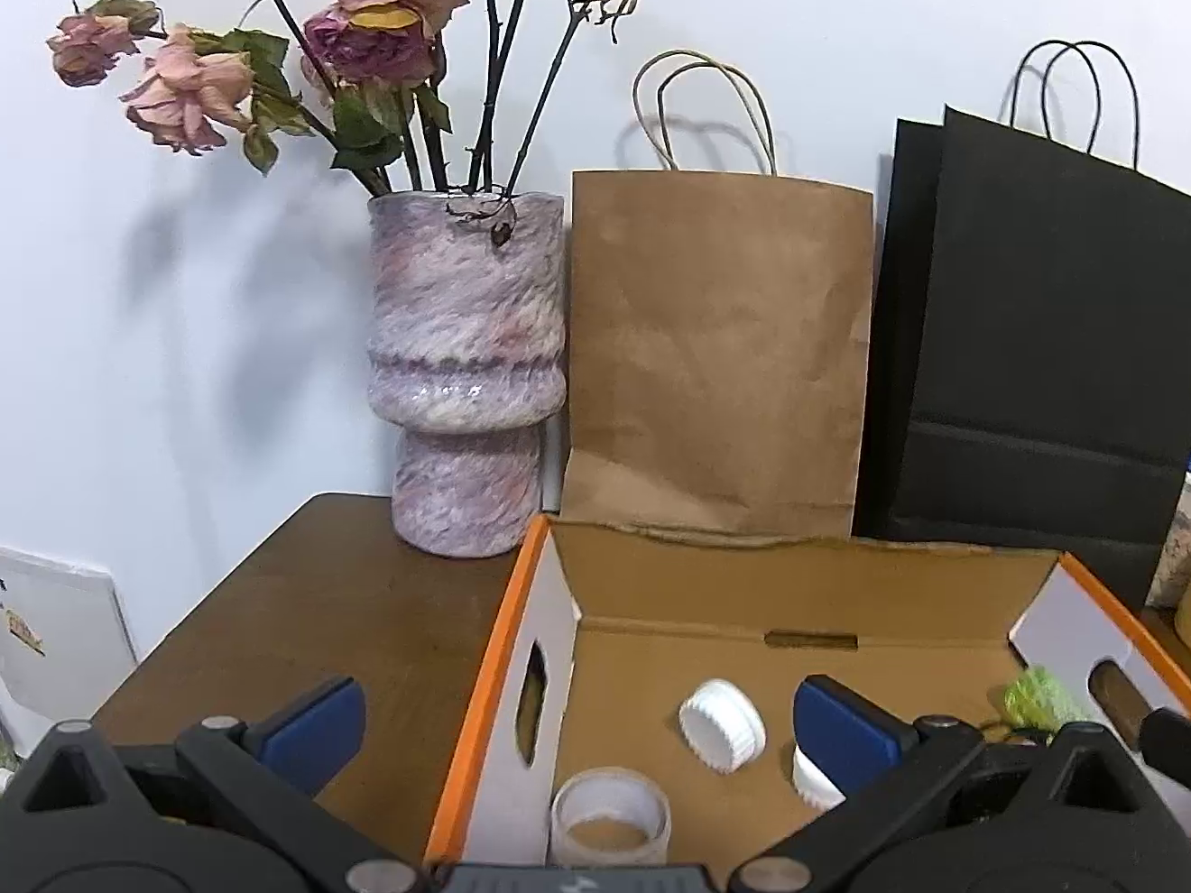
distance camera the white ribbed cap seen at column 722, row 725 27.2 centimetres
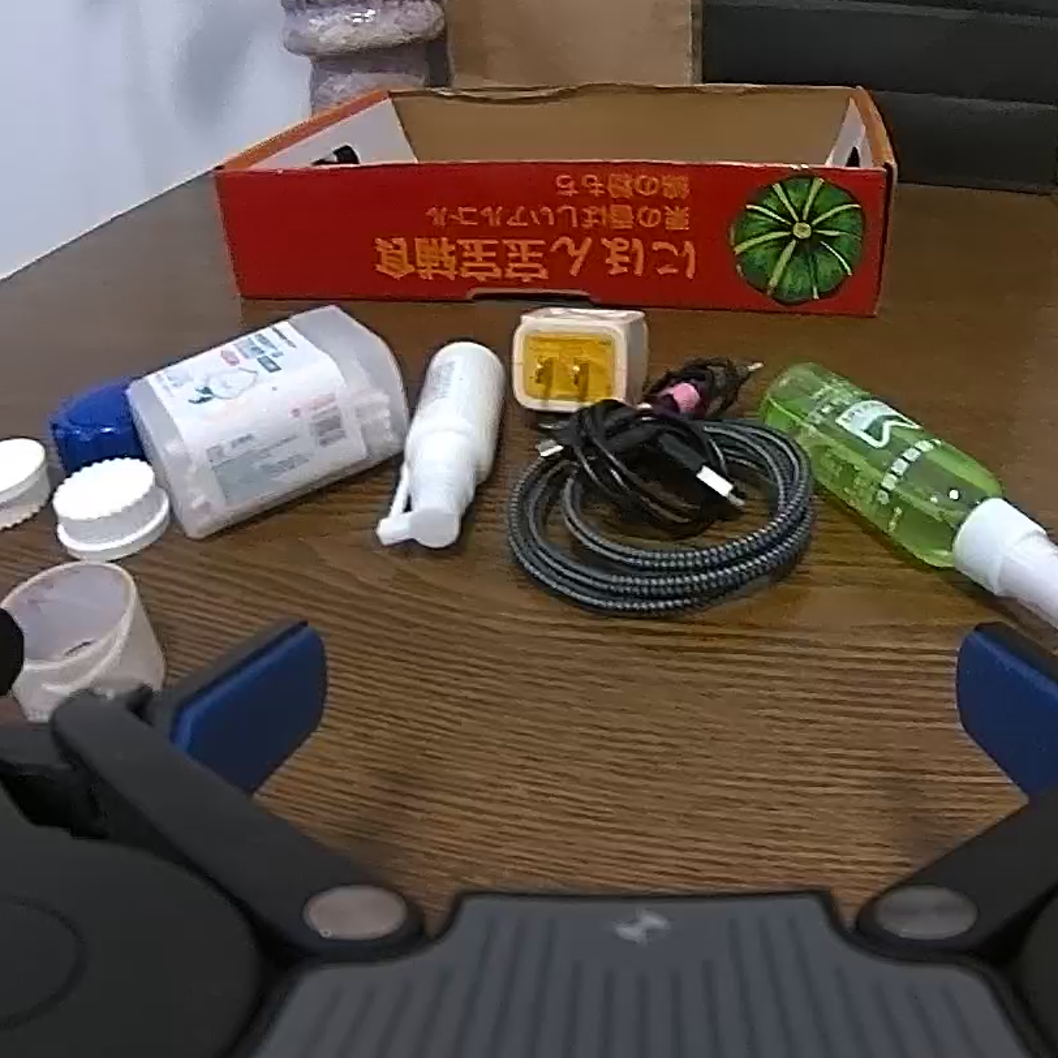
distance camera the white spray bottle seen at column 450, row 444 29.1 centimetres
